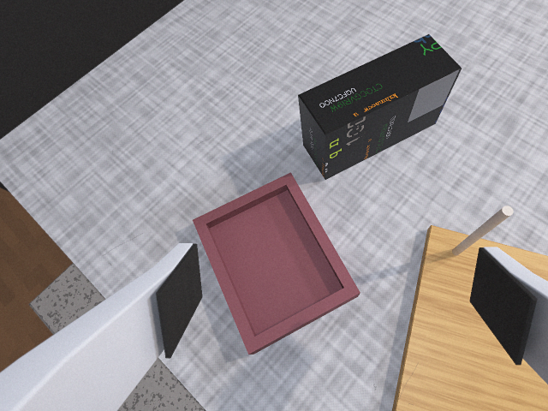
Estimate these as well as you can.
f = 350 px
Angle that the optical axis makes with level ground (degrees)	66
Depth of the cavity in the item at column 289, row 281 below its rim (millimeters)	8
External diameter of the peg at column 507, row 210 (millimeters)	5
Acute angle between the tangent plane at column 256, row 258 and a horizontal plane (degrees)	0
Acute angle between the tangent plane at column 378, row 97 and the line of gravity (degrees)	90
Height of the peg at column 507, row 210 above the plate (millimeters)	65
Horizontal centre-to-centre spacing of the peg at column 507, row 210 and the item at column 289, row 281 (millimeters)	110
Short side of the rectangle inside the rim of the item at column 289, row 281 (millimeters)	56
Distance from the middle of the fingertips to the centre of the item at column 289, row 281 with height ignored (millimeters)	44
